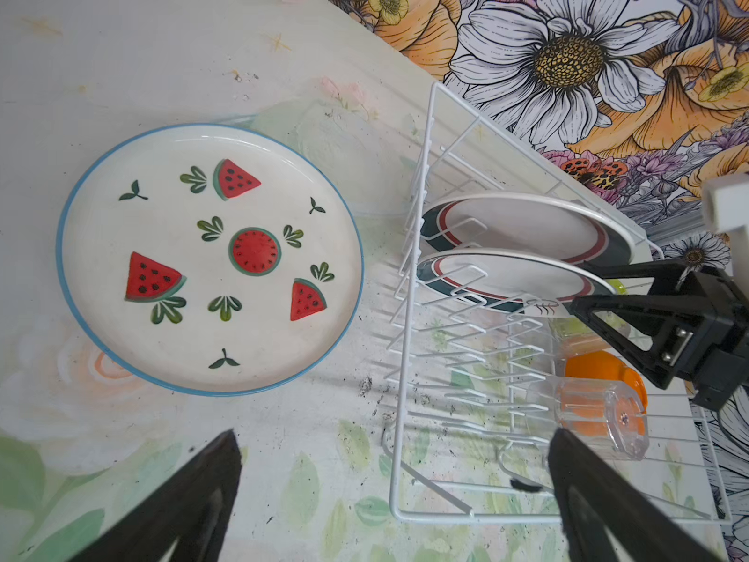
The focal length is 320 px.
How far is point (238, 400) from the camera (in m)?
0.243
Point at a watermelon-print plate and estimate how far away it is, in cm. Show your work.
Location: (209, 244)
Edge pixels: (209, 124), (209, 395)
Size in the image = 395 - 124 = 271 px
True size ≈ 20.0 cm
Depth = focal length * true size / size in the image = 320 * 20.0 / 271 = 23.6 cm
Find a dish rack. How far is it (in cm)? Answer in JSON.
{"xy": [471, 352], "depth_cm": 38.0}
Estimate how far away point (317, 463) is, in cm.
25.8
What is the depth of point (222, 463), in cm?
8.3
